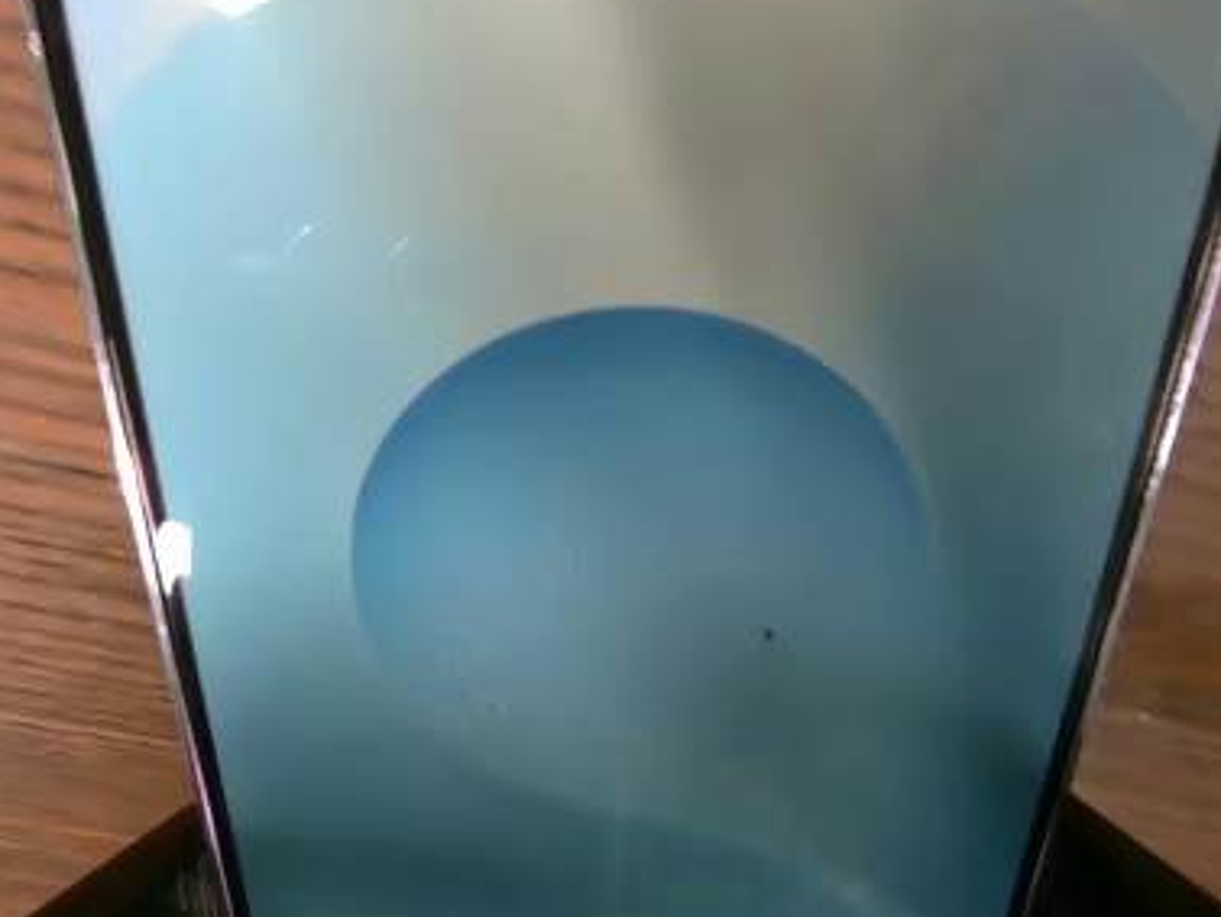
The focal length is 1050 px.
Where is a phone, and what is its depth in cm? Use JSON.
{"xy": [655, 225], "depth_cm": 6.3}
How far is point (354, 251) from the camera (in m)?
0.063
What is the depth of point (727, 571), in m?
0.072
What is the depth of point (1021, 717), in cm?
7.8
